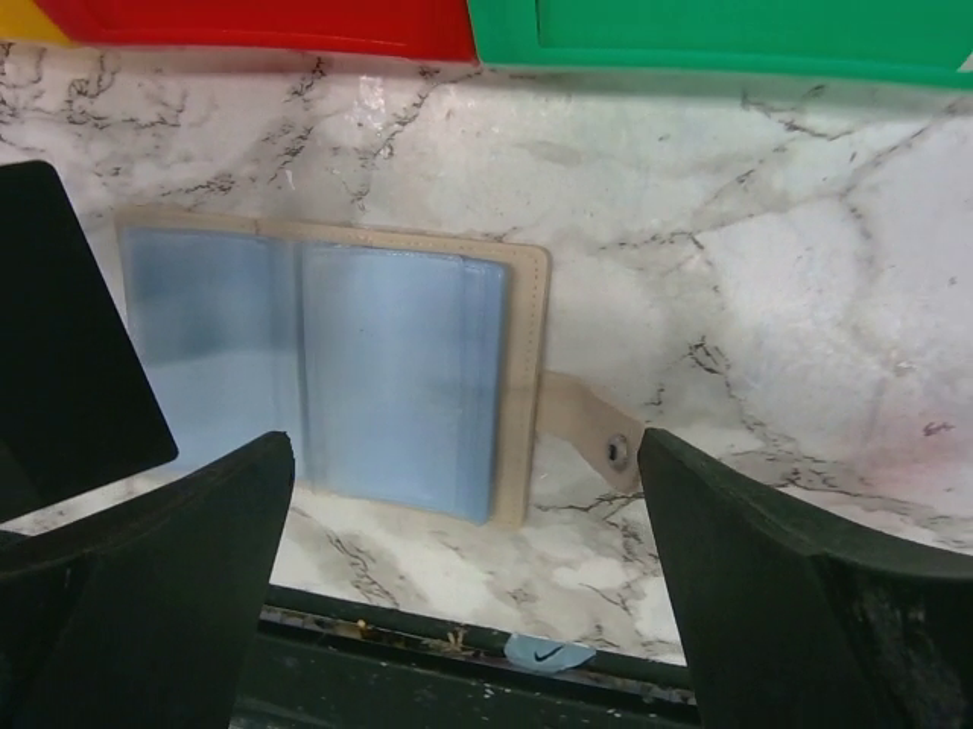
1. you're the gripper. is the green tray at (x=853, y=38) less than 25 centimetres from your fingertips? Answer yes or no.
Yes.
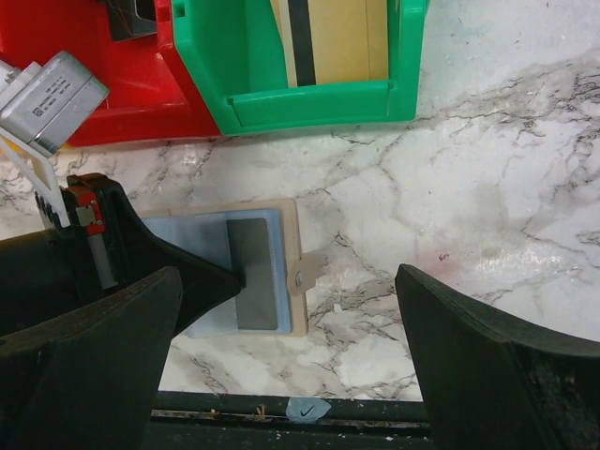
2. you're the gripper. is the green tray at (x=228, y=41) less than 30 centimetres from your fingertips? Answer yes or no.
Yes.
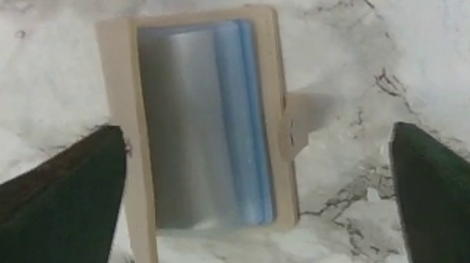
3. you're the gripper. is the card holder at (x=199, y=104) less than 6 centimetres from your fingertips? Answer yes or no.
No.
